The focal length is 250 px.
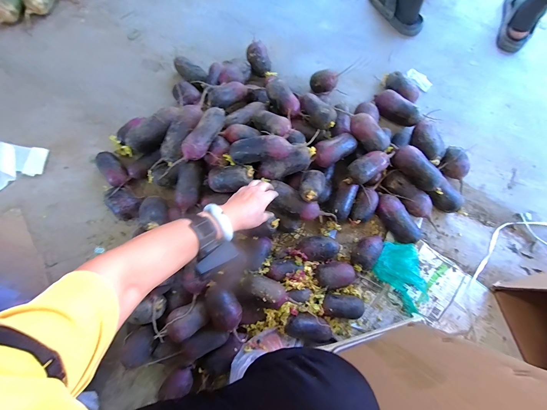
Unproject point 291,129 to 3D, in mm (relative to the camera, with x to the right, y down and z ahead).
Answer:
(44, -185, 622)

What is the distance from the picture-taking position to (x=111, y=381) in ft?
2.003

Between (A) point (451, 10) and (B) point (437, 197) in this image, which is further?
(A) point (451, 10)

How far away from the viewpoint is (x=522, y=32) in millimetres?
826

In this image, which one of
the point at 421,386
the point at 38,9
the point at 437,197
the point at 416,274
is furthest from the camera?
the point at 38,9

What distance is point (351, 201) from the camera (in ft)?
2.188

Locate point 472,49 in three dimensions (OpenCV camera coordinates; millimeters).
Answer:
(667, -523, 851)

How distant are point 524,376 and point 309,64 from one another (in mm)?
870

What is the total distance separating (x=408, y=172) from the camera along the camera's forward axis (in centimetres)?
65.6

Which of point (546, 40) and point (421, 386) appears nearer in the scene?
point (421, 386)

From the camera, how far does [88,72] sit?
82.6 centimetres

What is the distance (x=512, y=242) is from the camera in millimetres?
710

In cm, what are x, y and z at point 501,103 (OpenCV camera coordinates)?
(71.6, -31.8, 79.5)

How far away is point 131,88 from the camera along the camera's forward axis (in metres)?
0.816

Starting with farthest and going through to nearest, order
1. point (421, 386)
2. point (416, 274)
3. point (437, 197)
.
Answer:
point (437, 197) → point (416, 274) → point (421, 386)

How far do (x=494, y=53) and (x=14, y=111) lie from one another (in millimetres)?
1589

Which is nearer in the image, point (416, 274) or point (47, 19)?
point (416, 274)

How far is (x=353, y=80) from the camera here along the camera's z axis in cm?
80.8

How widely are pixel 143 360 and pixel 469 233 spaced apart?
2.874ft

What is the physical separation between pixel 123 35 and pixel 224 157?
0.649 meters

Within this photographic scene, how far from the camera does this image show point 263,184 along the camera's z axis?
20.43 inches

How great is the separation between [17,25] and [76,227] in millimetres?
761

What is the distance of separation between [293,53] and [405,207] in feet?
1.983
